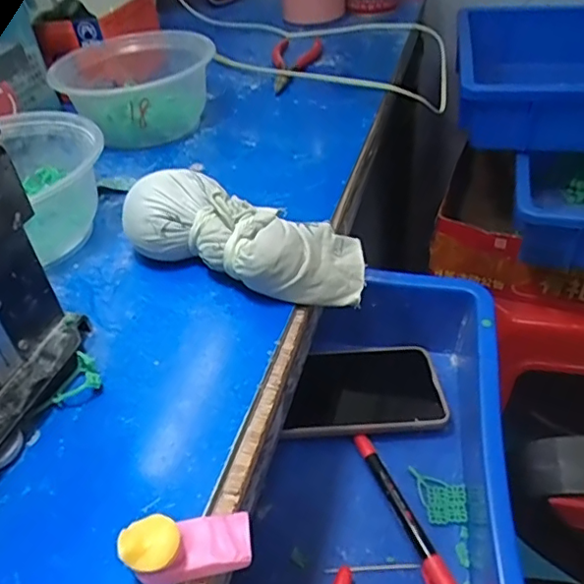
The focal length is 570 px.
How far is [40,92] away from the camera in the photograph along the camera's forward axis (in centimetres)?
46.8

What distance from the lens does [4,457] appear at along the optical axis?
9.83 inches

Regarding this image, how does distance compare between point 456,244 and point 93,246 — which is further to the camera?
point 456,244

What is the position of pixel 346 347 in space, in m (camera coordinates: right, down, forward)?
(0.045, 0.046, 0.471)

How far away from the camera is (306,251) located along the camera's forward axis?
30.5cm

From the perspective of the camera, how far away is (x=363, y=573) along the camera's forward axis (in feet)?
1.15

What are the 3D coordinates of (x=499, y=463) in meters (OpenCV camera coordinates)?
(0.120, 0.099, 0.328)

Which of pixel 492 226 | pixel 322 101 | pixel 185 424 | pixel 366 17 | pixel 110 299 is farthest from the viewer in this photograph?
pixel 492 226

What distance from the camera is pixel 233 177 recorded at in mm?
424

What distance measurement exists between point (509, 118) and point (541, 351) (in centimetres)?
28.3

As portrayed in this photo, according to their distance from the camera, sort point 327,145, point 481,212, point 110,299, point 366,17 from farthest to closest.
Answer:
point 481,212, point 366,17, point 327,145, point 110,299

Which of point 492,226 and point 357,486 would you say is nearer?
point 357,486

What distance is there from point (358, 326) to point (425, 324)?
53mm

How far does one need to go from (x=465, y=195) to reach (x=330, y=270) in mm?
713

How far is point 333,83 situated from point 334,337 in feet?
0.76

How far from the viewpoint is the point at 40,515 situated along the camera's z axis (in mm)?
234

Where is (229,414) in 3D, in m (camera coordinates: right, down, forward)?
(-0.029, 0.057, 0.264)

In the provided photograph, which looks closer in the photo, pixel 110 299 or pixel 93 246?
pixel 110 299

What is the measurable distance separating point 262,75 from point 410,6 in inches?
9.11

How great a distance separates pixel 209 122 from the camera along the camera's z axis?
501 mm

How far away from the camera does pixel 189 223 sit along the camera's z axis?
33.1cm

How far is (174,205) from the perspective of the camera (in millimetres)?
329

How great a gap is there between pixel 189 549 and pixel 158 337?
0.399 ft
